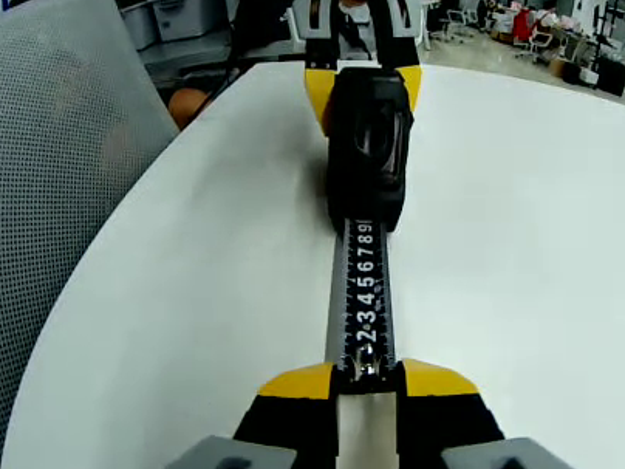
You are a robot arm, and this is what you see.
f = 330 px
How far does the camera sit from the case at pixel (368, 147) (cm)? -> 16.7 cm.
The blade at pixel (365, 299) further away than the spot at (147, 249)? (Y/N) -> N.
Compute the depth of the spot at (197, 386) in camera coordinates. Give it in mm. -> 134 mm.
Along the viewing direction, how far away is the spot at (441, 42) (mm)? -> 3669 mm.
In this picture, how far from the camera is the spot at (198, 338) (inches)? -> 6.0 in.
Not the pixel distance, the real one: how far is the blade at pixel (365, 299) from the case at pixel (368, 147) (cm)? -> 7.9 cm.
